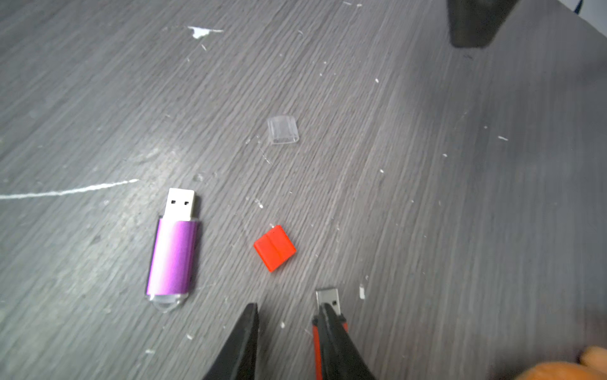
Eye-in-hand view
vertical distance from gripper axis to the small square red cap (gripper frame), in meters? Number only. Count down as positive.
-0.016
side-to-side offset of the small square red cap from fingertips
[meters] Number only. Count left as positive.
+0.010
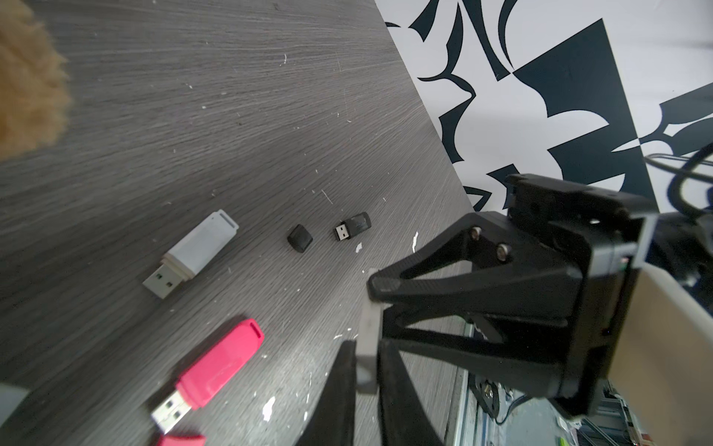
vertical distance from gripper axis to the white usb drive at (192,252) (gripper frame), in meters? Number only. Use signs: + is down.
-0.007
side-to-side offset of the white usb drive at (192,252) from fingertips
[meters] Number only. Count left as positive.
+0.096
